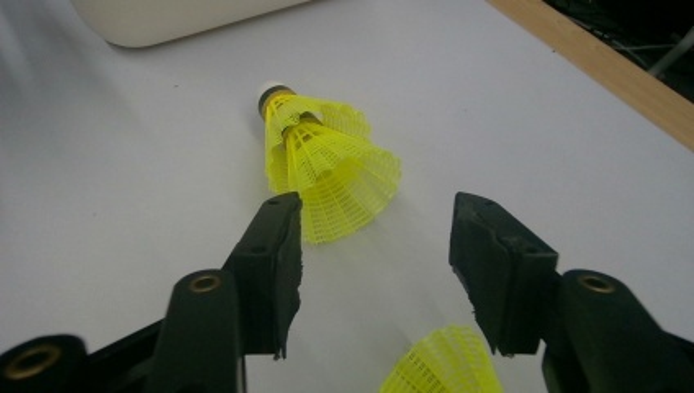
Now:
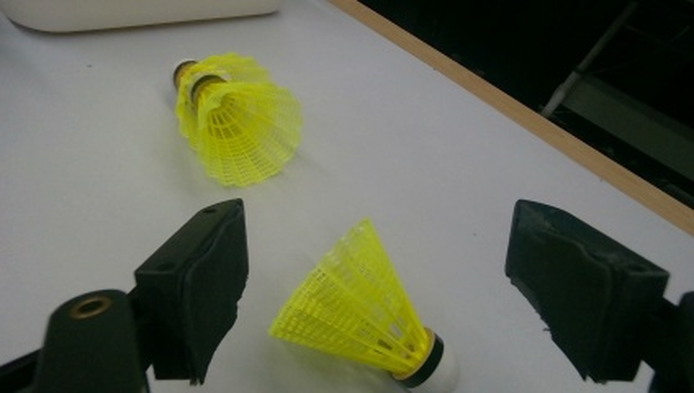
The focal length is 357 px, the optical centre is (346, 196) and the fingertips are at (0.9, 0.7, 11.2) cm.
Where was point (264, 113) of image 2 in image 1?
[356, 158]
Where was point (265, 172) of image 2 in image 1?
[357, 222]
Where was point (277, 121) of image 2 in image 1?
[371, 168]
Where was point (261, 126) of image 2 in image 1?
[353, 170]
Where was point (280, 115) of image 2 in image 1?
[375, 163]
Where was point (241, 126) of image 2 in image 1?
[331, 167]
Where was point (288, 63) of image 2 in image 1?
[379, 60]
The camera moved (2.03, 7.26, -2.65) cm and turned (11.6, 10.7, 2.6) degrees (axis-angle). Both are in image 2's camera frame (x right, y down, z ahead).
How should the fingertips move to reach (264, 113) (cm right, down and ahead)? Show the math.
Same point in image 1: (356, 158)
Lens distortion: small
With the camera's turn undone = (356, 158) rotated by (-11.6, -10.7, -2.6) degrees = (289, 232)
Disparity in y = 232 - 113 = 119 px
Pixels from centre = 232 - 196 = 36 px
Depth = (focal length · move down - pixels from centre · move ahead) / disparity = (357 · 7.26 - 36 · (-2.65)) / 119 = (2591.82 - (-95.4)) / 119 = 2687.22 / 119 = 22.6 cm
Right of the camera = (x - centre x) · depth / focal length = (264 - 346) · 22.6 / 357 = -5.2 cm
Down from the camera = (y - centre y) · depth / focal length = (113 - 196) · 22.6 / 357 = -5.3 cm
From the fingertips = (right, down, depth) - fingertips = (-5.2, -5.3, 22.6) - (0.9, 0.7, 11.2) = (-6.1, -6.0, 11.4) cm
Between the fingers? no
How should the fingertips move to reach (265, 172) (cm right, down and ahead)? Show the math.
Same point in image 1: (357, 222)
Lens distortion: small
With the camera's turn undone = (357, 222) rotated by (-11.6, -10.7, -2.6) degrees = (292, 299)
Disparity in y = 299 - 172 = 127 px
Pixels from centre = 299 - 196 = 103 px
Depth = (focal length · move down - pixels from centre · move ahead) / disparity = (357 · 7.26 - 103 · (-2.65)) / 127 = (2591.82 - (-272.95)) / 127 = 2864.77 / 127 = 22.6 cm
Right of the camera = (x - centre x) · depth / focal length = (265 - 346) · 22.6 / 357 = -5.1 cm
Down from the camera = (y - centre y) · depth / focal length = (172 - 196) · 22.6 / 357 = -1.5 cm
From the fingertips = (right, down, depth) - fingertips = (-5.1, -1.5, 22.6) - (0.9, 0.7, 11.2) = (-6.0, -2.2, 11.4) cm
Between the fingers? no
